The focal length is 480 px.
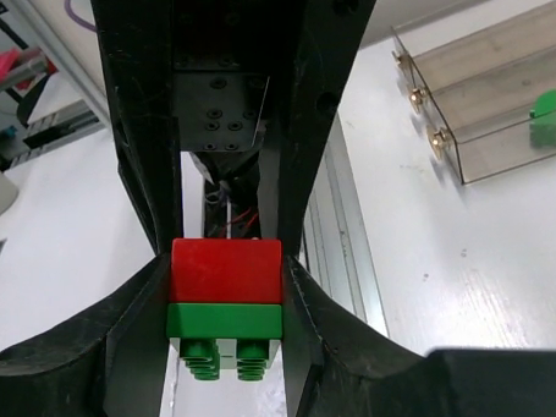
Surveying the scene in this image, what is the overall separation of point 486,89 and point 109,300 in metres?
0.571

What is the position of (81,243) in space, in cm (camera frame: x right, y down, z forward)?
(-29.0, 5.2, 68.7)

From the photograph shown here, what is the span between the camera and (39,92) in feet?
4.746

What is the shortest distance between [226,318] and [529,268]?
37.3cm

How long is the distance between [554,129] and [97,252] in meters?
0.565

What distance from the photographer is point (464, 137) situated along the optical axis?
21.29 inches

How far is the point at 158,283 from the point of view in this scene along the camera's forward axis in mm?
116

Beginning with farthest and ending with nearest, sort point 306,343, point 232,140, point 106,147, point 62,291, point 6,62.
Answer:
point 6,62, point 106,147, point 62,291, point 232,140, point 306,343

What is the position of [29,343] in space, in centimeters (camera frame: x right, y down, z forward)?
(-4.2, 2.3, 7.7)

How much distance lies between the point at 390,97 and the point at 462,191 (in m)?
0.190

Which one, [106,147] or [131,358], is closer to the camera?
[131,358]

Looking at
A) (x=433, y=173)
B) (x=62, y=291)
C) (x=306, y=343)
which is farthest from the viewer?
(x=62, y=291)

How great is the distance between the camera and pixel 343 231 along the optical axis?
1.741 feet

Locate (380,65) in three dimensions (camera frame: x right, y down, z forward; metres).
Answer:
(0.144, -0.203, 0.687)

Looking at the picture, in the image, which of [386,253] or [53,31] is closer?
[386,253]

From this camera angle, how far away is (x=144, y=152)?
0.154 meters

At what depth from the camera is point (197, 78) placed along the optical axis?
0.178 m

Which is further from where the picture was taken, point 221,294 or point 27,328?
point 27,328

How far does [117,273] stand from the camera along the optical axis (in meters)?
0.615

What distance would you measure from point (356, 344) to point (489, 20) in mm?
691

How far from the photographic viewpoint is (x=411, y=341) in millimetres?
422

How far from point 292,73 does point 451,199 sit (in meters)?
0.384

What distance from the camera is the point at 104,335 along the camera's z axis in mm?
82
